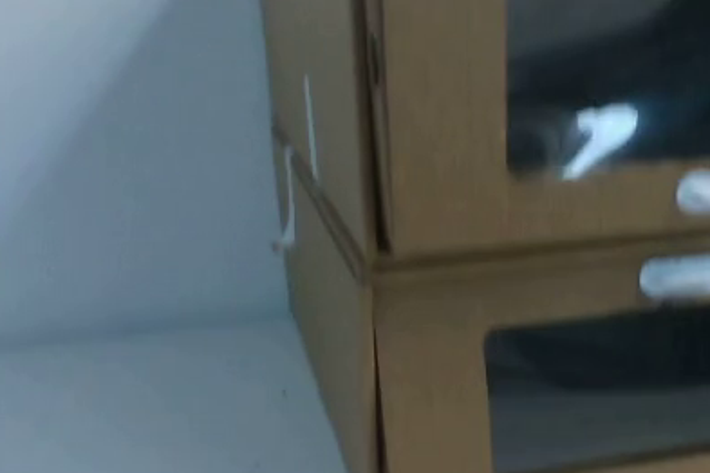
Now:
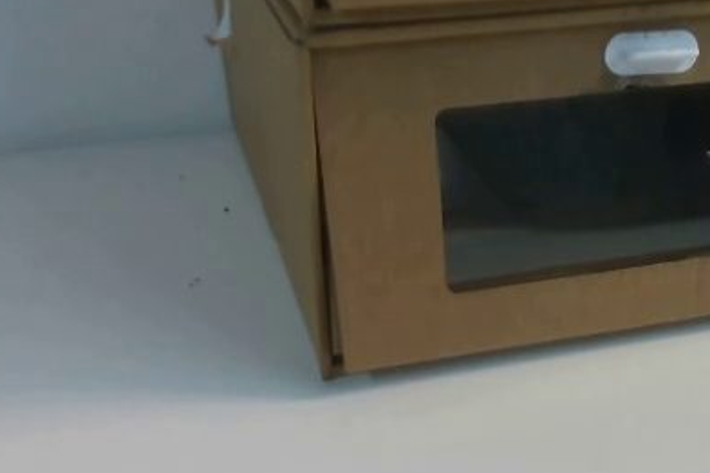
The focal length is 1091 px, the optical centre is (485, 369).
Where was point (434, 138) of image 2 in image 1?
[482, 353]
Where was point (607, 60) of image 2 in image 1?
[642, 284]
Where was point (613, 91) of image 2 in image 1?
[647, 308]
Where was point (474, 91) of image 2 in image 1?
[519, 313]
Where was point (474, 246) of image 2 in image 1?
[520, 443]
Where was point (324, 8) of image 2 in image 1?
[386, 252]
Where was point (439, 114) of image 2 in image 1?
[488, 333]
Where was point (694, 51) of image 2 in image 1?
out of view
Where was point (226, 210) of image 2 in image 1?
[291, 390]
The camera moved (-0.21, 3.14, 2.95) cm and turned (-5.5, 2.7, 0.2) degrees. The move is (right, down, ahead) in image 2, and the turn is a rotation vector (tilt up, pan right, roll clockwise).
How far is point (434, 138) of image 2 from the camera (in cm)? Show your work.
Same point in image 1: (482, 353)
Lens distortion: small
Without the rotation = (482, 353) rotated by (5.5, -2.7, -0.2) degrees = (430, 248)
Shift in y = 248 - 138 = 110 px
Pixels from centre = 248 - 369 = -121 px
Depth = (focal length · move down - pixels from centre · move ahead) / shift = (1091 · 3.14 - (-121) · 2.95) / 110 = (3425.74 - (-356.95)) / 110 = 3782.69 / 110 = 34.4 cm
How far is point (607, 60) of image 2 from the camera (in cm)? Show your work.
Same point in image 1: (642, 284)
Lens distortion: small
Without the rotation = (642, 284) rotated by (5.5, -2.7, -0.2) degrees = (591, 178)
Shift in y = 178 - 60 = 118 px
Pixels from centre = 178 - 369 = -191 px
Depth = (focal length · move down - pixels from centre · move ahead) / shift = (1091 · 3.14 - (-191) · 2.95) / 118 = (3425.74 - (-563.45)) / 118 = 3989.19 / 118 = 33.8 cm
